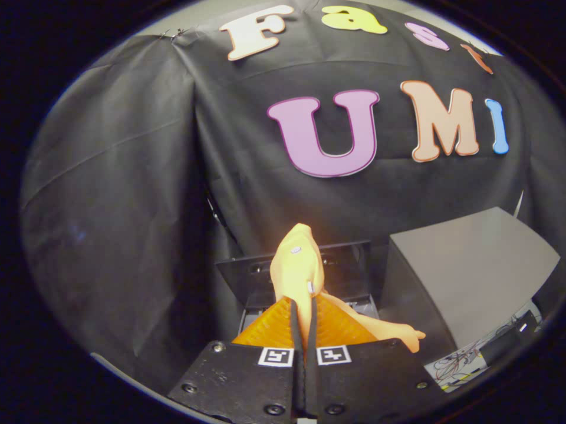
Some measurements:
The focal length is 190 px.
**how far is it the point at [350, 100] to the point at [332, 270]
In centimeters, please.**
My estimate is 48.7 centimeters.

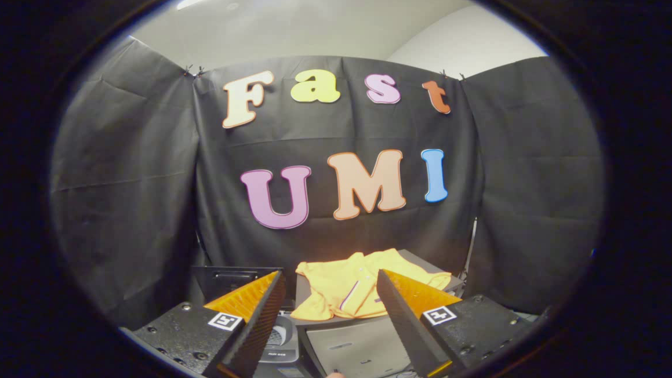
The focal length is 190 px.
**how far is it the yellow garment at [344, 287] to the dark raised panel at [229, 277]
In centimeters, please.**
My estimate is 35.9 centimeters.

